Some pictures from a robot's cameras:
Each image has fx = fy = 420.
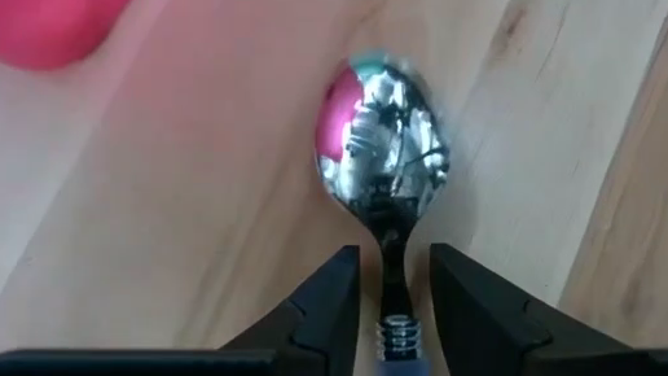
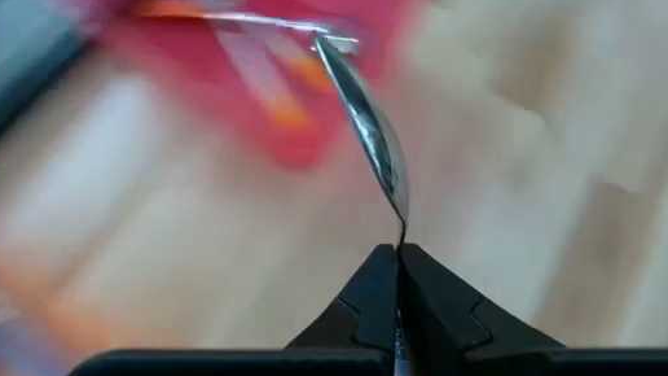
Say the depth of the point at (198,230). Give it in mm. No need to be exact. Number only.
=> 240
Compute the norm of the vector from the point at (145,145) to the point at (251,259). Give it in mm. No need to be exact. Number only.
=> 98
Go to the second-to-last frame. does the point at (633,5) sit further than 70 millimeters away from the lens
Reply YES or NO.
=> YES
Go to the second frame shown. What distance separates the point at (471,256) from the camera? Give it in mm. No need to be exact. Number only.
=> 225
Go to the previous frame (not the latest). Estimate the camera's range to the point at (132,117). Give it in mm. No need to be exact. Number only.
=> 119
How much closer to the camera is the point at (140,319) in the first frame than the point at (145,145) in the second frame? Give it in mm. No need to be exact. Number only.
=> 150
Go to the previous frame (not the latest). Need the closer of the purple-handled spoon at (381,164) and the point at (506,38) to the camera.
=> purple-handled spoon at (381,164)
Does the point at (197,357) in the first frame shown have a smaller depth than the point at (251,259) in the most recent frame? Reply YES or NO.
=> YES
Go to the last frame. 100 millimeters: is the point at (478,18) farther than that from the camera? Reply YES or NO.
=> YES
